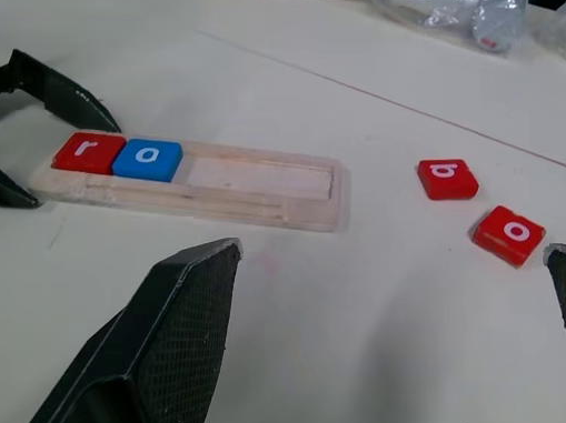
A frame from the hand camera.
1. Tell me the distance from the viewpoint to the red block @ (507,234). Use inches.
About 9.5 in from the camera.
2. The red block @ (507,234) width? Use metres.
I'd say 0.030 m.
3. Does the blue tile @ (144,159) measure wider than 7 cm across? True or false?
false
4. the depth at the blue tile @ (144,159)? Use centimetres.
Roughly 25.1 cm from the viewpoint.
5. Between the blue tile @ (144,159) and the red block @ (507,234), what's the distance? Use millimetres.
My estimate is 209 mm.
